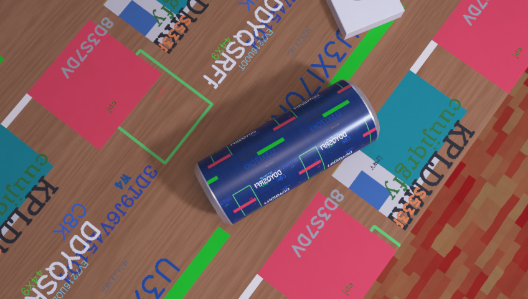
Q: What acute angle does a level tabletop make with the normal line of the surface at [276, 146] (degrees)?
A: 82
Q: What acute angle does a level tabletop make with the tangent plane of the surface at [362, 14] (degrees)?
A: 0
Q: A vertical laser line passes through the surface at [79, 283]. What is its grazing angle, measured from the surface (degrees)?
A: 90
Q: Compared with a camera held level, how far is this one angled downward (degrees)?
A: 81
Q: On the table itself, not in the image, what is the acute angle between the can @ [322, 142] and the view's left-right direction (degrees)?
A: 30
